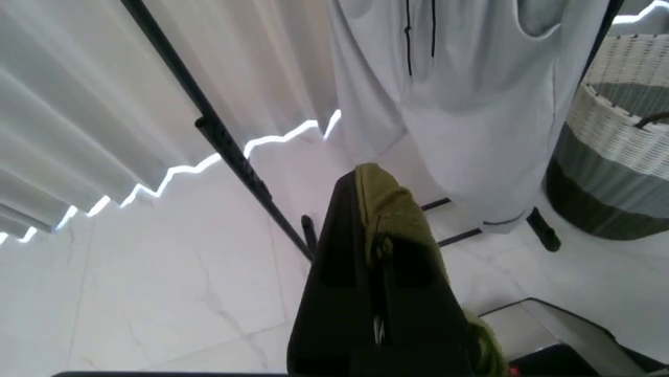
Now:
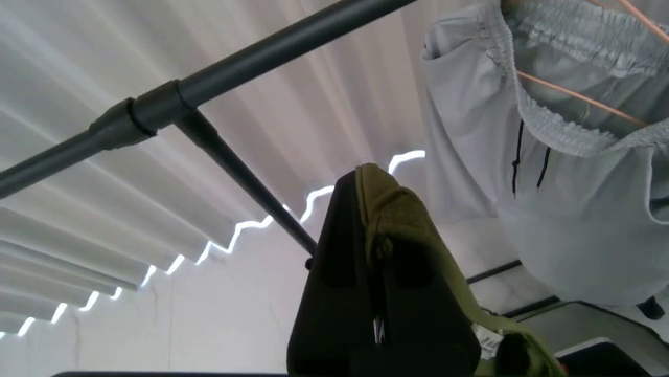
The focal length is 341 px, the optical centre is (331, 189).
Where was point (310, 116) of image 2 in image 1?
[249, 50]
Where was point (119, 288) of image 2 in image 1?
[32, 228]
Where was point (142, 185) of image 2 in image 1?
[61, 102]
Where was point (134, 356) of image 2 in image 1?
[38, 298]
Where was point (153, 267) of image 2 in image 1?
[73, 208]
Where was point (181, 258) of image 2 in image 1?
[106, 199]
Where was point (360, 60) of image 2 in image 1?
out of view
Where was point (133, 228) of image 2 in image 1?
[49, 155]
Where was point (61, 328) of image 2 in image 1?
out of view
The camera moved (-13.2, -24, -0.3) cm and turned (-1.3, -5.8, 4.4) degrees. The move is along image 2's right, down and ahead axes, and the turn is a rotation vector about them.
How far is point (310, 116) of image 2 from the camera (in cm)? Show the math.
Same point in image 1: (249, 50)
Lens distortion: small
Corrected for the turn = (249, 50) rotated by (1.3, 5.8, -4.4) degrees = (274, 49)
Disparity in y = 49 - 116 = -67 px
Pixels from centre = 49 - 189 = -140 px
Depth = (focal length * move down - pixels from centre * move ahead) / disparity = (341 * (-24) - (-140) * (-0.3)) / (-67) = (-8184 - 42) / (-67) = -8226 / (-67) = 122.8 cm
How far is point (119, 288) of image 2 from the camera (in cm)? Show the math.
Same point in image 1: (32, 228)
Lens distortion: small
Corrected for the turn = (32, 228) rotated by (1.3, 5.8, -4.4) degrees = (92, 237)
Disparity in y = 237 - 288 = -51 px
Pixels from centre = 237 - 189 = 48 px
Depth = (focal length * move down - pixels from centre * move ahead) / disparity = (341 * (-24) - 48 * (-0.3)) / (-51) = (-8184 - (-14.4)) / (-51) = -8169.6 / (-51) = 160.2 cm
